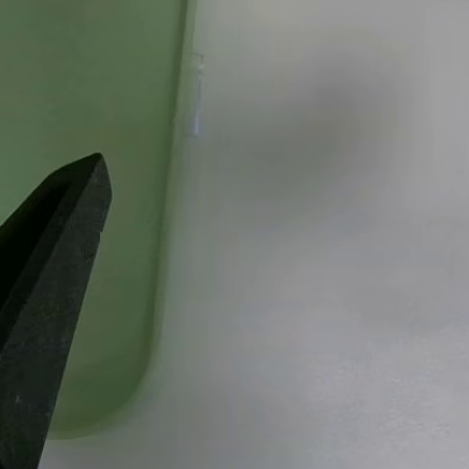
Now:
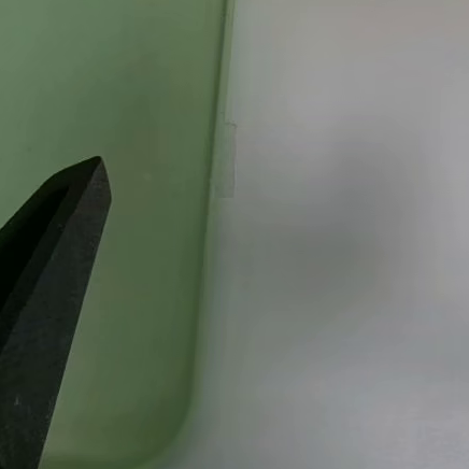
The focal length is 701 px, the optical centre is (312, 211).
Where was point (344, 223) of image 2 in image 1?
[318, 171]
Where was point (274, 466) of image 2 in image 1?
[236, 420]
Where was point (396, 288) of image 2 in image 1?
[369, 243]
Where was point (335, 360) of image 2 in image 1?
[302, 315]
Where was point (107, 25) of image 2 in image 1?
out of view
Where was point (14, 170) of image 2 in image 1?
out of view
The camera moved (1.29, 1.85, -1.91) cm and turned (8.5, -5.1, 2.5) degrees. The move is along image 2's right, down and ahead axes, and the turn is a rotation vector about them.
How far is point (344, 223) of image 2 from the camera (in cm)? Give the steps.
In image 1: (318, 171)
Lens distortion: small
Without the rotation = (318, 171) rotated by (-8.5, 5.1, -2.5) degrees = (381, 274)
Parallax in y = 274 - 223 = 51 px
Pixels from centre = 274 - 211 = 63 px
Depth = (focal length · move down - pixels from centre · move ahead) / parallax = (701 · 1.85 - 63 · (-1.91)) / 51 = (1296.85 - (-120.33)) / 51 = 1417.18 / 51 = 27.8 cm
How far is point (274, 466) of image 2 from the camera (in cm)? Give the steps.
In image 1: (236, 420)
Lens distortion: small
Without the rotation = (236, 420) rotated by (-8.5, 5.1, -2.5) degrees = (308, 540)
Parallax in y = 540 - 466 = 74 px
Pixels from centre = 540 - 211 = 329 px
Depth = (focal length · move down - pixels from centre · move ahead) / parallax = (701 · 1.85 - 329 · (-1.91)) / 74 = (1296.85 - (-628.39)) / 74 = 1925.24 / 74 = 26.0 cm
